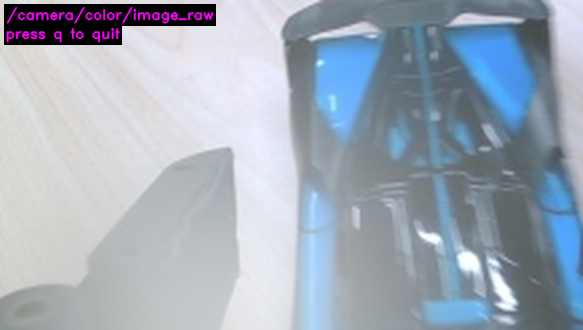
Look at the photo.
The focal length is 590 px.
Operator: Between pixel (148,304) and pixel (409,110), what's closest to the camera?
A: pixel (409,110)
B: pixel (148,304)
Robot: B: pixel (148,304)
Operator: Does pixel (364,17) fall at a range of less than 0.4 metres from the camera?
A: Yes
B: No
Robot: A: Yes
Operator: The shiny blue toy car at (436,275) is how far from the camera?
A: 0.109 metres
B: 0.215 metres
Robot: A: 0.109 metres
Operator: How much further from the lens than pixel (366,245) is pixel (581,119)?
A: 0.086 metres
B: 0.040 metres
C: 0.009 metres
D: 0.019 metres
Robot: B: 0.040 metres
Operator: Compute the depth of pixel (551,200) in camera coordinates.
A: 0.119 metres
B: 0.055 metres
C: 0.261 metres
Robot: A: 0.119 metres
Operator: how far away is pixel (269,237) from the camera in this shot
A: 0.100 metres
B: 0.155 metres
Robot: B: 0.155 metres
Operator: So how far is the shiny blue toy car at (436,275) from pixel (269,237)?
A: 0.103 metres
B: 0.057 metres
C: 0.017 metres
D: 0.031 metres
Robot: B: 0.057 metres
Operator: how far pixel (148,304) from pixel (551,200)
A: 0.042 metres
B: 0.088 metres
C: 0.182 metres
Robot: B: 0.088 metres
